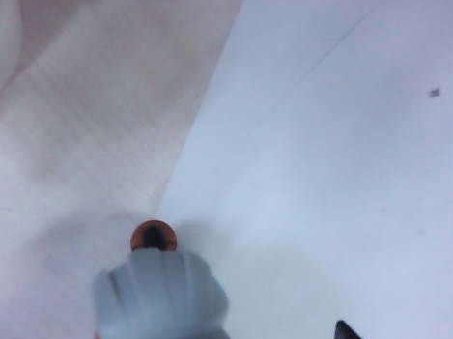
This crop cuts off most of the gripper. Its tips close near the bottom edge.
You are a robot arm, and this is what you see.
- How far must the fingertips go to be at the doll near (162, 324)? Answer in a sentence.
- The doll near (162, 324) is located 0.5 centimetres from the end effector's fingertips.
